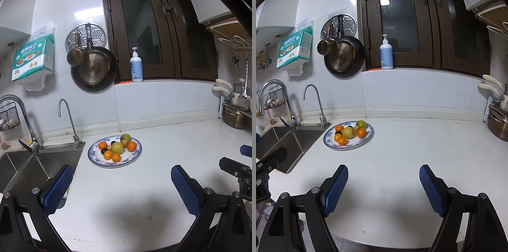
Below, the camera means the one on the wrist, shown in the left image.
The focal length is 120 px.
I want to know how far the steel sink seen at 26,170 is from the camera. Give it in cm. 39.7
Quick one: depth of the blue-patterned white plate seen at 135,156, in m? 0.419
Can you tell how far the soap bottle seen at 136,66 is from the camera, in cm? 53.8
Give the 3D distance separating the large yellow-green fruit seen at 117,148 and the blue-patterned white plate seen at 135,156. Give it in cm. 7.3
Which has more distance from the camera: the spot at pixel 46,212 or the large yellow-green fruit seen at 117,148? large yellow-green fruit seen at 117,148
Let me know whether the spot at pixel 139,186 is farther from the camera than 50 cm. No
